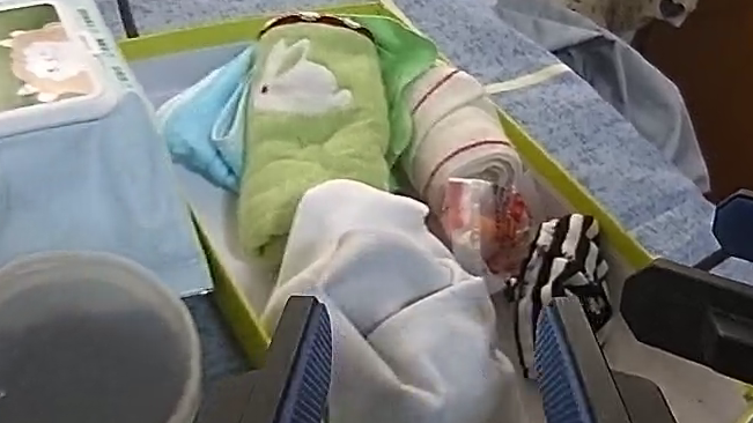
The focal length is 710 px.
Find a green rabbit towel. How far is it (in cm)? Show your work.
Location: (318, 120)
Edges: (245, 133), (390, 144)
Span in the image = sqrt((390 - 245)^2 + (144 - 133)^2) = 145 px
Physical span: about 5.9 cm
Depth = focal length * physical span / span in the image = 710 * 5.9 / 145 = 28.9 cm
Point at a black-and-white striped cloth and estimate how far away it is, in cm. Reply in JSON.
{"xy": [569, 261], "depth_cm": 24.8}
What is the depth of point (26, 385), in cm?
15.0
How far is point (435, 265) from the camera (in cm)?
20.5
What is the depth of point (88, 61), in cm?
23.7
